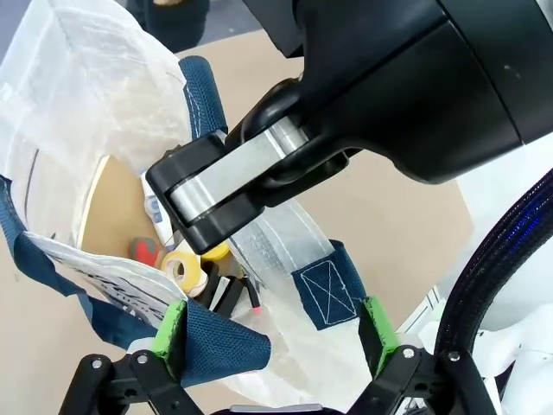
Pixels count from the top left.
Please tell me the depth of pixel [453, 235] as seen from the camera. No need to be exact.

I'd say 0.62 metres.

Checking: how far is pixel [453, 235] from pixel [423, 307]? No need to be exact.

Approximately 0.21 metres.

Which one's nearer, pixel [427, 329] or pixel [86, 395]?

Pixel [86, 395], by the look of it.

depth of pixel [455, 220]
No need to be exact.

0.63 metres.

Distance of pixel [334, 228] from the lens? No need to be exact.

Somewhere near 0.49 metres.

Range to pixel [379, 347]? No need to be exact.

It's about 0.10 metres away.

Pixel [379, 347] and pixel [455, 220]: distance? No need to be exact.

About 0.65 metres apart.

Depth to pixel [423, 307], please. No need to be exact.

Estimated at 0.71 metres.

